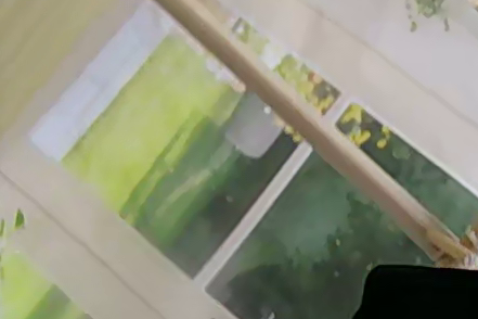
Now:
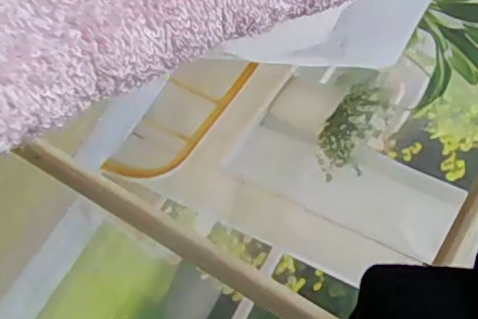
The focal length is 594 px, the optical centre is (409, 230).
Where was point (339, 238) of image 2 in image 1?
[414, 97]
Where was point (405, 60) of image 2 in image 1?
out of view
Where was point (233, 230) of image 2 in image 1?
[303, 66]
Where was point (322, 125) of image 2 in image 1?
out of view
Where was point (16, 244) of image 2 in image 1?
[83, 38]
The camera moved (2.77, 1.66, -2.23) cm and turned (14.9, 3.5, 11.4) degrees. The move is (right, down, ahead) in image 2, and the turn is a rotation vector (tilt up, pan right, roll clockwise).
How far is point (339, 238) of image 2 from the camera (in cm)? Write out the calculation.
Match in image 1: (414, 97)
Lens distortion: small
Corrected for the turn = (414, 97) rotated by (-14.9, -3.5, -11.4) degrees = (367, 258)
Shift in x = 367 - 339 = 28 px
Pixels from centre = 367 - 409 = -42 px
Depth = (focal length × move right - pixels from centre × move ahead) / shift = (594 × 2.77 - (-42) × (-2.23)) / 28 = (1645.38 - 93.66) / 28 = 1551.72 / 28 = 55.4 cm
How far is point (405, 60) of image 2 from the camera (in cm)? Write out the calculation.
Match in image 1: out of view, so can't triangulate
Depth by eye ≈ 62.5 cm
